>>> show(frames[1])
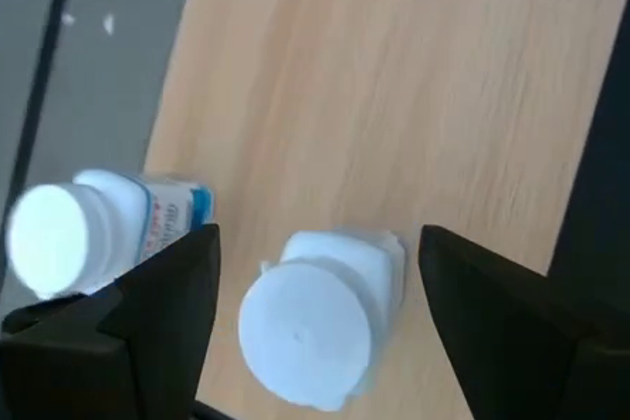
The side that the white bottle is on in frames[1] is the left.
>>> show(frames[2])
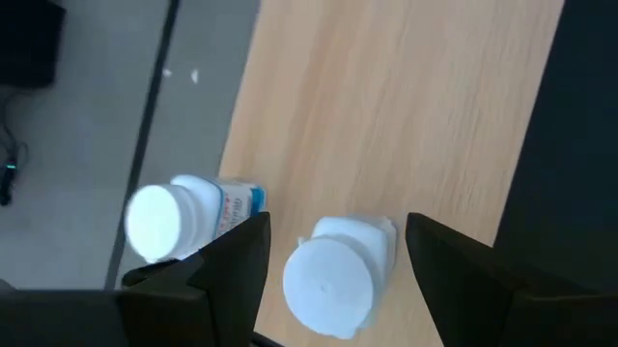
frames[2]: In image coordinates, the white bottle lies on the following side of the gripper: left.
